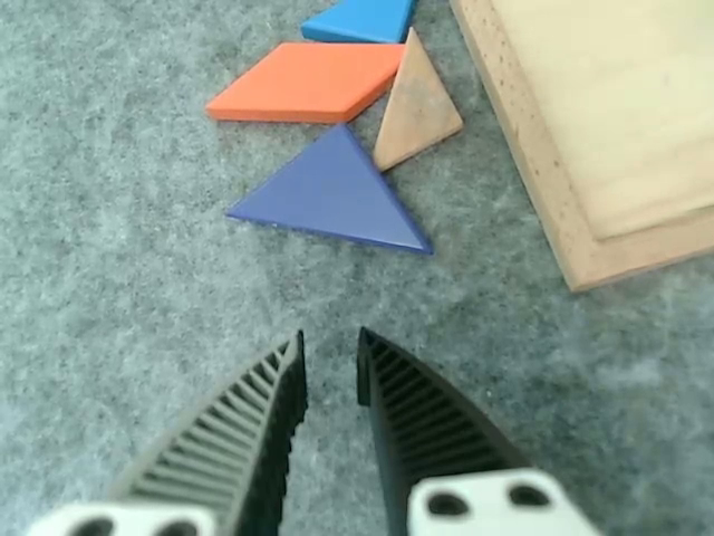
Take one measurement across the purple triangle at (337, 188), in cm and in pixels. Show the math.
True size ≈ 3.3 cm
Edge pixels: (329, 235), (349, 130)
Size in pixels = sqrt((349 - 329)^2 + (235 - 130)^2) = 107 px
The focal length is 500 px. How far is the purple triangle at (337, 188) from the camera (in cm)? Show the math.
Depth = focal length * true size / size in pixels = 500 * 3.3 / 107 = 15.4 cm
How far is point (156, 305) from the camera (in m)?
0.167
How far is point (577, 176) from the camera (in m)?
0.150
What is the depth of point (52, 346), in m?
0.170
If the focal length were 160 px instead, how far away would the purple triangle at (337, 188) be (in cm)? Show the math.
Depth = focal length * true size / size in pixels = 160 * 3.3 / 107 = 4.9 cm
